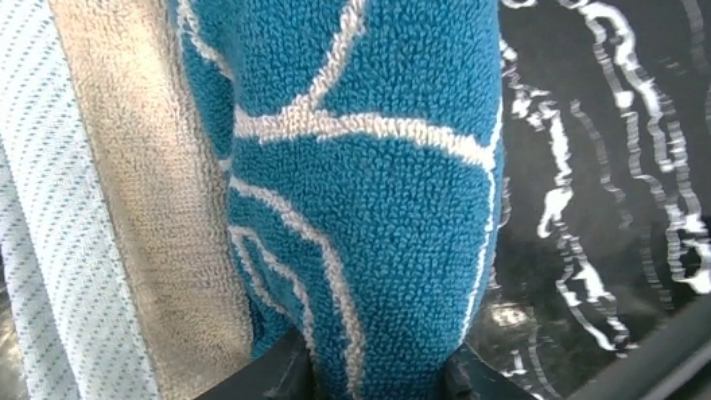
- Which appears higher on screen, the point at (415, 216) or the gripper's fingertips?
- the point at (415, 216)
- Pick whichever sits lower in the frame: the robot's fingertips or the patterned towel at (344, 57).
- the robot's fingertips
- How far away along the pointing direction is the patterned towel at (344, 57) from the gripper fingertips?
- approx. 0.7 centimetres
